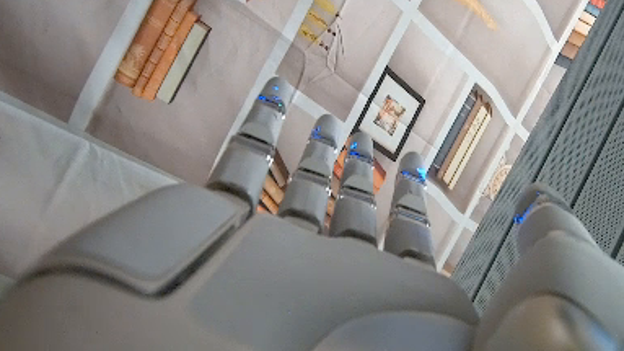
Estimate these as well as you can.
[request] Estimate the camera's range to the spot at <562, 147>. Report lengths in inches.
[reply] About 52.4 in.
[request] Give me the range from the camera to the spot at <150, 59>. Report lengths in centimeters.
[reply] Depth: 47.3 cm.
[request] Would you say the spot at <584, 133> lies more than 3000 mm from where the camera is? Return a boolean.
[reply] false
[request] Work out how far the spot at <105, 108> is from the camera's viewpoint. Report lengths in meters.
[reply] Depth: 0.477 m.
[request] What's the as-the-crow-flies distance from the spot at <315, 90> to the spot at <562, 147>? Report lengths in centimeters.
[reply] About 129.8 cm.
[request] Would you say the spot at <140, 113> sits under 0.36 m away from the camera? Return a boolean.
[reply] false
